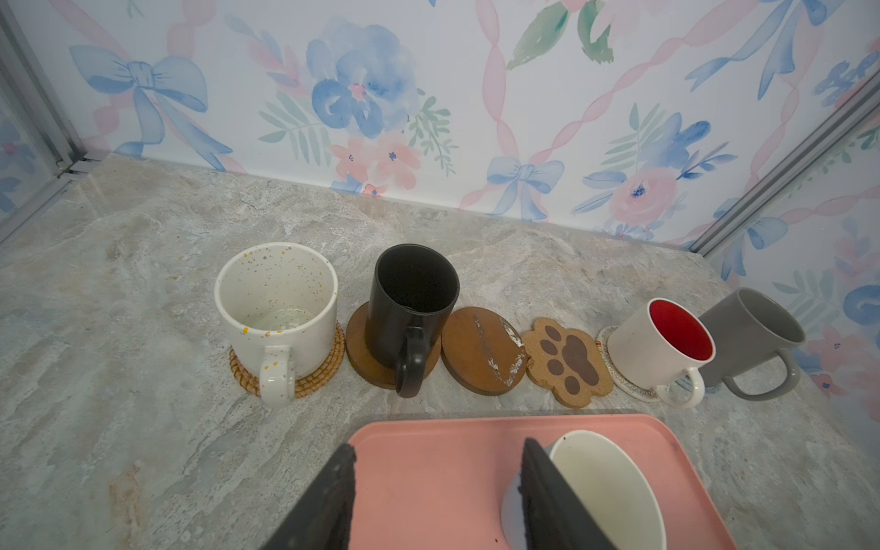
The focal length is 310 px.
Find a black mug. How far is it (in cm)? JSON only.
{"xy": [401, 283], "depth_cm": 32.7}
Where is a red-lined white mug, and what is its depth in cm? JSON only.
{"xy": [661, 344], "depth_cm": 35.6}
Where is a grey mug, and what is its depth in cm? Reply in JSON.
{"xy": [756, 331], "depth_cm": 36.8}
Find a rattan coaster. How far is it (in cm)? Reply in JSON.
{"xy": [310, 382], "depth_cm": 29.9}
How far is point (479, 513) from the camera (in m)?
0.269
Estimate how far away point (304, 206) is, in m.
0.457
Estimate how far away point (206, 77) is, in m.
0.404
